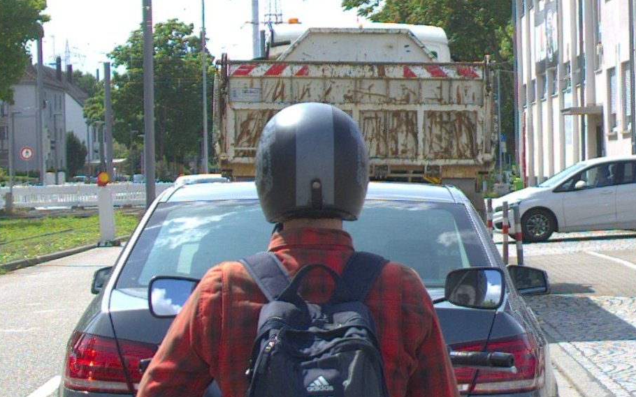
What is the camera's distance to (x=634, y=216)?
46.1m

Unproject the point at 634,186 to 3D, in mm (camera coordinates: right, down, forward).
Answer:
(6132, -234, 46181)

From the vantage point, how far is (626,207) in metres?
46.1

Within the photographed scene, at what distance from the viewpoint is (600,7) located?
62936 mm

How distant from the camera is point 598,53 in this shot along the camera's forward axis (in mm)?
63544

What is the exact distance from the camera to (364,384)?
4.59 metres

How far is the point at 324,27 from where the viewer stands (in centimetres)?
2813

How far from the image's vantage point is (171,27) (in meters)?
70.2

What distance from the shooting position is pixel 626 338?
67.4 ft

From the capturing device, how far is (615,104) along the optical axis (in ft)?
194
